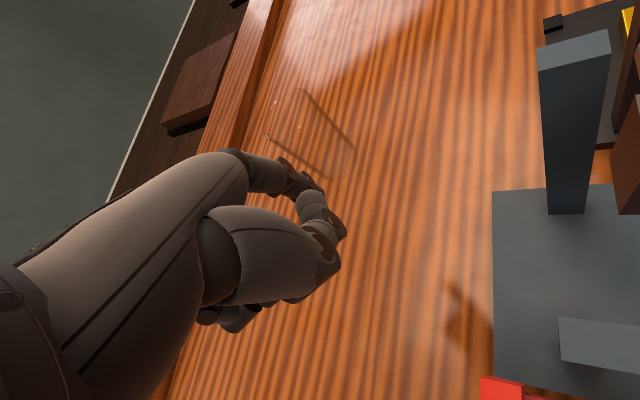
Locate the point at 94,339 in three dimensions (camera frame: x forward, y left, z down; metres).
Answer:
(0.052, 0.037, 0.023)

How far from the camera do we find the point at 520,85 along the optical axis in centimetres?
34.6

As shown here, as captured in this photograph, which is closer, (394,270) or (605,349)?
(605,349)

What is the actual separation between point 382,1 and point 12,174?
3.84m

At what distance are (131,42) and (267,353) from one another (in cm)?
469.1

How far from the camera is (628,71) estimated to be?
0.698 feet

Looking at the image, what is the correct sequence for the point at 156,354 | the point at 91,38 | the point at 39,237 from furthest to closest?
the point at 91,38, the point at 39,237, the point at 156,354

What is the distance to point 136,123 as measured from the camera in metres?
3.89

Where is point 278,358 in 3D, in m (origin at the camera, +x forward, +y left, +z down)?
(0.388, 0.051, 0.195)

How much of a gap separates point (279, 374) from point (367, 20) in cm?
56.1

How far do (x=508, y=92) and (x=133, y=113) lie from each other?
14.487 ft

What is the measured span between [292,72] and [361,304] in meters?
0.46

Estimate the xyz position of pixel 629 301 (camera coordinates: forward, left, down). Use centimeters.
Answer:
(20.8, -20.5, 6.7)

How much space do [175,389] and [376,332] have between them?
13.29 inches

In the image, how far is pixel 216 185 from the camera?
0.10 m

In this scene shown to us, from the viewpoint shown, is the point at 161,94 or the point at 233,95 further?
the point at 161,94

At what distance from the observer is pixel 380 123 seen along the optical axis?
439 mm

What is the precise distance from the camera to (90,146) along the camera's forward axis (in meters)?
3.48

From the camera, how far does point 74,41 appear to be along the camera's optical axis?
3417 mm

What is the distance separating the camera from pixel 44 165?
3.15 metres

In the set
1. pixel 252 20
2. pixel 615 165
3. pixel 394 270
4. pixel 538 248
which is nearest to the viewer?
pixel 615 165

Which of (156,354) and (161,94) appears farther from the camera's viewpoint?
(161,94)

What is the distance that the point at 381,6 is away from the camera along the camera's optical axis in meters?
0.54
